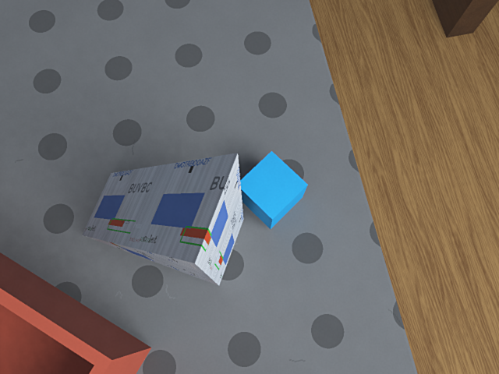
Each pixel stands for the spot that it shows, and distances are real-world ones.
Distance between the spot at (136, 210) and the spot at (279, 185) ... 7.8 centimeters
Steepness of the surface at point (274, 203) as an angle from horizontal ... 0°
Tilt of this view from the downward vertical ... 16°
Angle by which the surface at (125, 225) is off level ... 52°
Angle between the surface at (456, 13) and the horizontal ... 90°
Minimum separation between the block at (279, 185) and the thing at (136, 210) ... 0.7 centimeters
